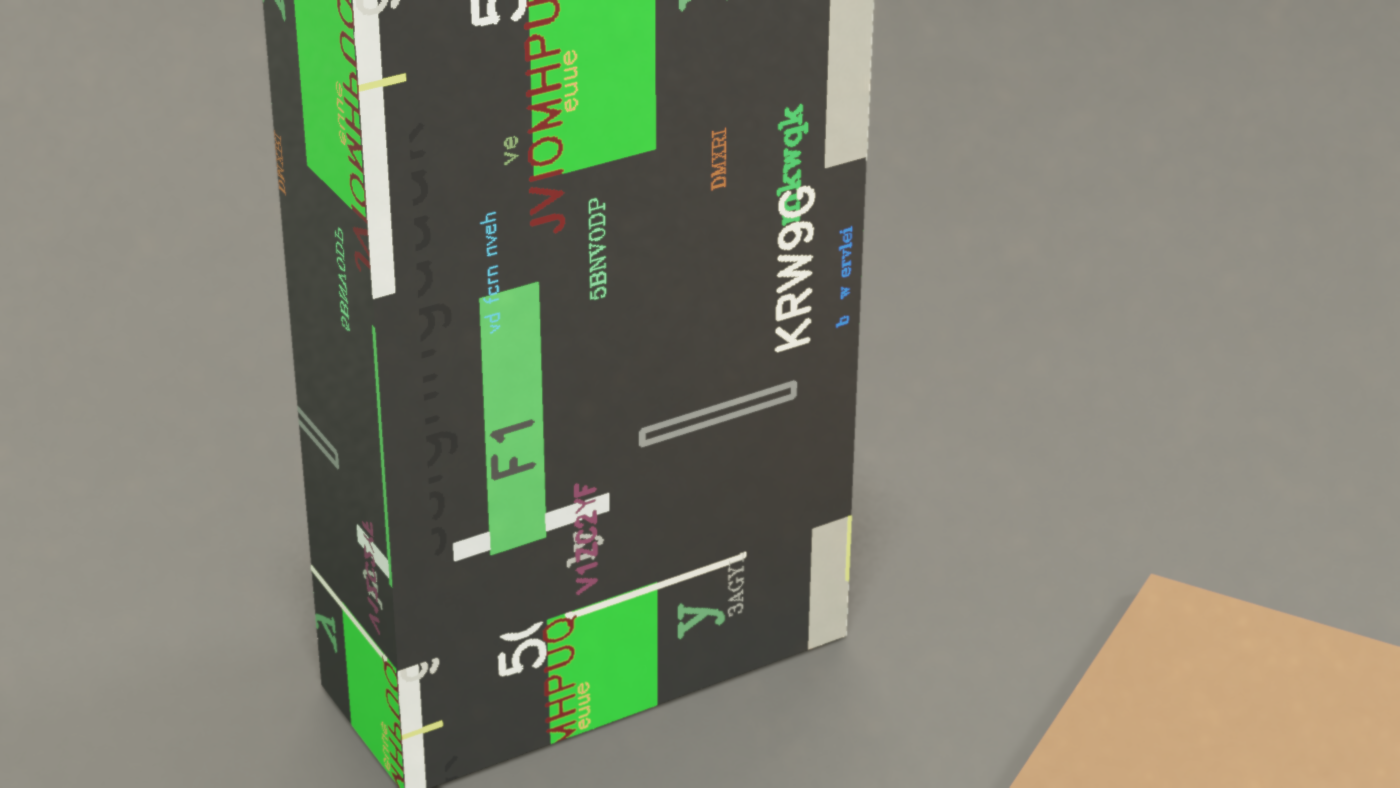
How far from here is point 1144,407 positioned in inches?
23.71

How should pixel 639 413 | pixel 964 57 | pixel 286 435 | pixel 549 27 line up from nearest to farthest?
1. pixel 549 27
2. pixel 639 413
3. pixel 286 435
4. pixel 964 57

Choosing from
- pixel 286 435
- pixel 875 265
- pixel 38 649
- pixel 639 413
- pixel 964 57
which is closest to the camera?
pixel 639 413

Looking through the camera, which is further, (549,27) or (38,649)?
(38,649)

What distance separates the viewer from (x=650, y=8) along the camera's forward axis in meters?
0.437

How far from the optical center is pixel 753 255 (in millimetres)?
472

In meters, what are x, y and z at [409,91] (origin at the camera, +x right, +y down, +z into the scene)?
(-0.044, -0.046, 0.420)

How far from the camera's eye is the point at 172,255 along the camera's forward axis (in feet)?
2.156

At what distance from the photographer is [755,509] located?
0.502 metres

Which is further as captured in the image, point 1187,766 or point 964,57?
point 964,57

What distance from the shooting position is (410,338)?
443mm

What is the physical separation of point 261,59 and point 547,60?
0.334m

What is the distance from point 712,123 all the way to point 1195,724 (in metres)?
0.146

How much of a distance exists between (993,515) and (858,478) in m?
0.030

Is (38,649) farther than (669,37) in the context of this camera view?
Yes

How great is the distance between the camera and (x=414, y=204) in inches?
16.96

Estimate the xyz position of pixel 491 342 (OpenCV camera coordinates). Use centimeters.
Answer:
(-3.4, -0.8, 45.2)

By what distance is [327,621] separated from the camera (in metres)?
0.503

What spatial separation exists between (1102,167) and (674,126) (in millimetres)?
270

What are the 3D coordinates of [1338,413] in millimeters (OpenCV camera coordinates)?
(140, 4, 601)

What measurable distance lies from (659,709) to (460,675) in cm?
4.6

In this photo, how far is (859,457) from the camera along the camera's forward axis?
0.585m

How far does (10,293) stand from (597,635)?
21.4 cm
